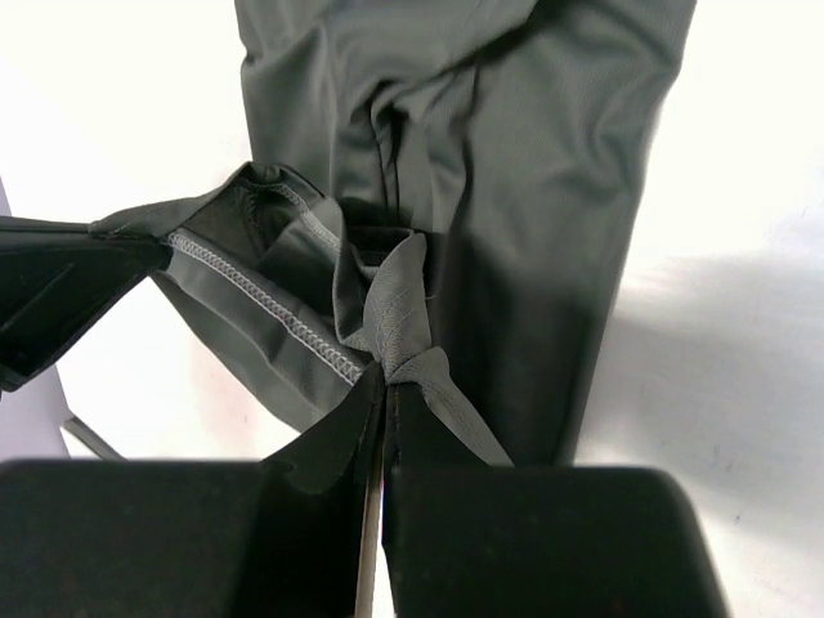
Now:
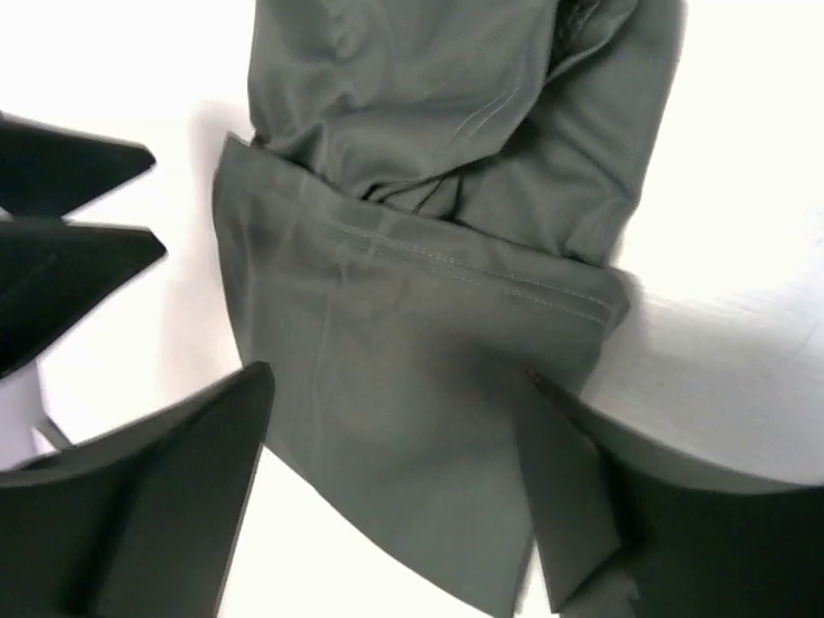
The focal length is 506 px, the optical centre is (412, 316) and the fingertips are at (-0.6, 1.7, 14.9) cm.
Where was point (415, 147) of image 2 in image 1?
[428, 32]
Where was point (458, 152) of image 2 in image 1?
[477, 30]
